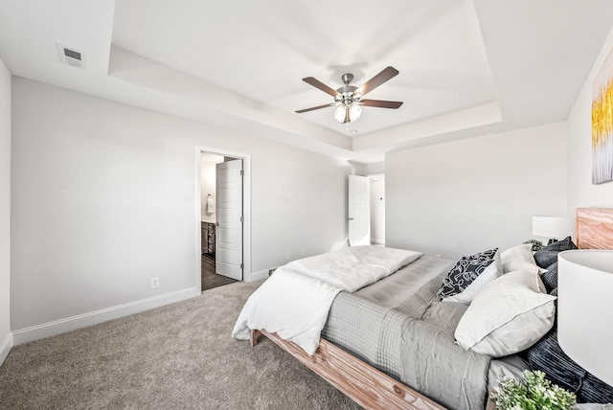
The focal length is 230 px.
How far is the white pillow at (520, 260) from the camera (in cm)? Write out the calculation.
Edges: (502, 269), (545, 270)
True span ≈ 33.3 cm
Span in pixels = √((545 - 502)² + (270 - 269)²) = 43 px
Distance from the camera = focal length · true span / span in pixels = 230 · 33.3 / 43 = 178.1 cm
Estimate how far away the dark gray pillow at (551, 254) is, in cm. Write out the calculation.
Edges: (535, 263), (572, 240)
True span ≈ 32.7 cm
Span in pixels = √((572 - 535)² + (263 - 240)²) = 44 px
Distance from the camera = focal length · true span / span in pixels = 230 · 32.7 / 44 = 170.9 cm
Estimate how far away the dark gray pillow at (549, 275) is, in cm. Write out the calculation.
Edges: (550, 265), (550, 293)
True span ≈ 15.5 cm
Span in pixels = 293 - 265 = 28 px
Distance from the camera = focal length · true span / span in pixels = 230 · 15.5 / 28 = 127.3 cm
